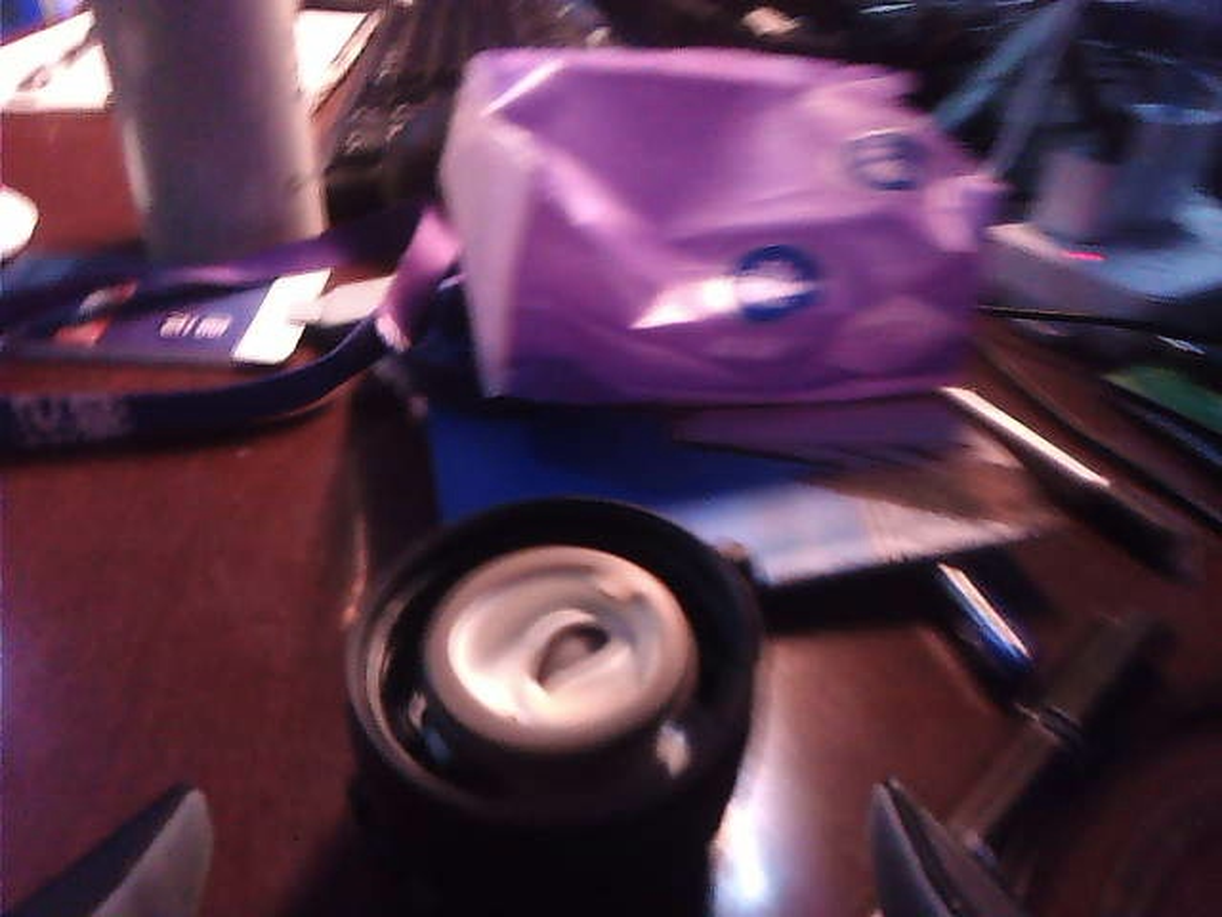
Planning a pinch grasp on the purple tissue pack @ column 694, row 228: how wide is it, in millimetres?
Approximately 96mm.
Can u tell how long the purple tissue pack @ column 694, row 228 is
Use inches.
Approximately 5.5in.
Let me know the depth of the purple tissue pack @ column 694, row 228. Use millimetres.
Approximately 219mm.
